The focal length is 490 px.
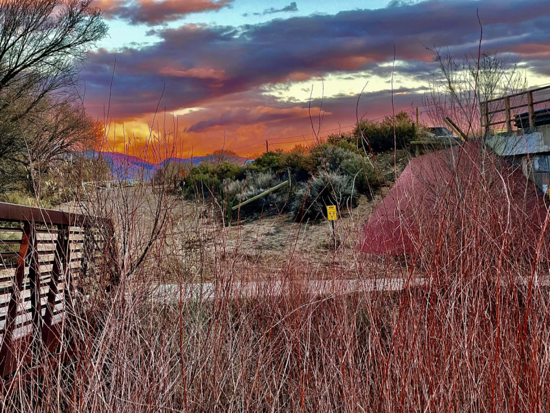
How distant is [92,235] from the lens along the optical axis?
4297mm

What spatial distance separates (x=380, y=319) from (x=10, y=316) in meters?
2.30

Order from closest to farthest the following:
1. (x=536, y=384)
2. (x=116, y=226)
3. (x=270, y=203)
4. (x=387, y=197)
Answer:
(x=536, y=384), (x=116, y=226), (x=387, y=197), (x=270, y=203)

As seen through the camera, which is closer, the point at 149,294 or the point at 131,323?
the point at 131,323

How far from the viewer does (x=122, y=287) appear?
253 centimetres

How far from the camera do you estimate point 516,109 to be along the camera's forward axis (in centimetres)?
1395

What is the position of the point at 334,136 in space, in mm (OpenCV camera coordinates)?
(2008, -2334, 16438)

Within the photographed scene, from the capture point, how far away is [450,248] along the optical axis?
279 centimetres

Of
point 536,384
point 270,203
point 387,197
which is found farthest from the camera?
point 270,203

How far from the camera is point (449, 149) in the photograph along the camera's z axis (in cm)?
938

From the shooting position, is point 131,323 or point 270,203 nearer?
point 131,323

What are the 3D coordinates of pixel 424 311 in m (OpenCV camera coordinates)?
(0.81, 0.56, 2.65)

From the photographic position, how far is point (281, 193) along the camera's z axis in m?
14.8

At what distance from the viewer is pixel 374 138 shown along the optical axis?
17.2 m

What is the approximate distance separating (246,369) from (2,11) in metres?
15.0

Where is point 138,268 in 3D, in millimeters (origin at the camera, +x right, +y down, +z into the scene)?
(-1081, 495, 3887)

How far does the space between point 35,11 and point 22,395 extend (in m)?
14.9

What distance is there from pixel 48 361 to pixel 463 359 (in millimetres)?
2135

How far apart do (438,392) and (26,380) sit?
2451 millimetres

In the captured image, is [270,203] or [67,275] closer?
[67,275]

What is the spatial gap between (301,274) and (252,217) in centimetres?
899

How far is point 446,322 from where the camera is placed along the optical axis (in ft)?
6.78

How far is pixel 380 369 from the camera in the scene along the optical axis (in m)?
2.31
